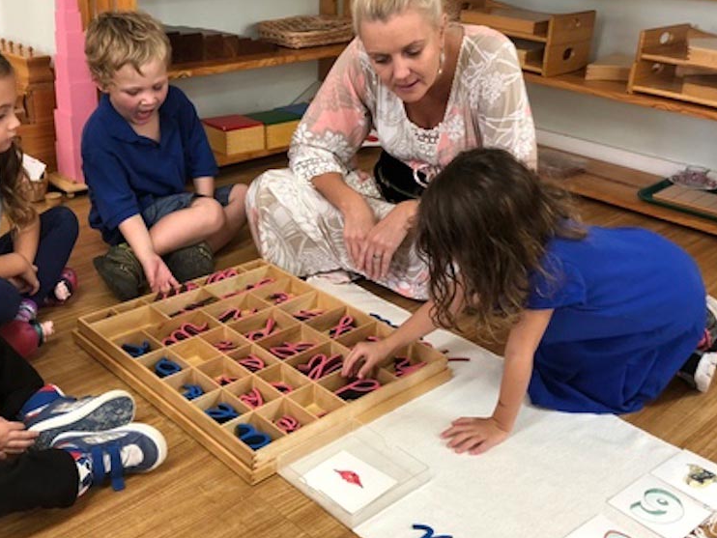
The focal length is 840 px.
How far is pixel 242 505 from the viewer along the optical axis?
1.33 metres

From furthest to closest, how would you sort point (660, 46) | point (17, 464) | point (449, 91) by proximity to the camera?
point (660, 46) > point (449, 91) > point (17, 464)

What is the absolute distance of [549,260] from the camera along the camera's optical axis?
133 cm

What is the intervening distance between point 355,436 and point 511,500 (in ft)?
0.93

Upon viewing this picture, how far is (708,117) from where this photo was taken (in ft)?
7.61

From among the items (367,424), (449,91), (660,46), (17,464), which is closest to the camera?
(17,464)

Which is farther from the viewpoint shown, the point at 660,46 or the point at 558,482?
the point at 660,46

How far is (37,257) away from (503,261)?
1.11m

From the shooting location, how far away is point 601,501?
136 cm

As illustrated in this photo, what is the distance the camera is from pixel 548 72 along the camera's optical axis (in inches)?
107

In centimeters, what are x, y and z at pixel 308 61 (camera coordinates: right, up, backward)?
(-20, 82, -331)

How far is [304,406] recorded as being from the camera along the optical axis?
1.56 meters

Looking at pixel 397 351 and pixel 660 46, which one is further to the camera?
pixel 660 46

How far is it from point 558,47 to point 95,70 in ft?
4.87

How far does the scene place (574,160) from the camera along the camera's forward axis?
2931 mm

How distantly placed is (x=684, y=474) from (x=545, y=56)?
62.9 inches

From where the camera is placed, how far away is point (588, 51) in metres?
2.86

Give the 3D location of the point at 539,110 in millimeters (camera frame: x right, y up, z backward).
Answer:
(667, 586, -3151)

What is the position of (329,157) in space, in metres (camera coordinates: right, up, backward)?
(-0.07, 0.27, -2.02)

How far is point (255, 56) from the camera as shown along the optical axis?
277cm

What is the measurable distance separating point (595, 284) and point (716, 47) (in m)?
1.25

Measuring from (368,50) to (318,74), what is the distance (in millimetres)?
1815

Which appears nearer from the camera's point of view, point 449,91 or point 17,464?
point 17,464
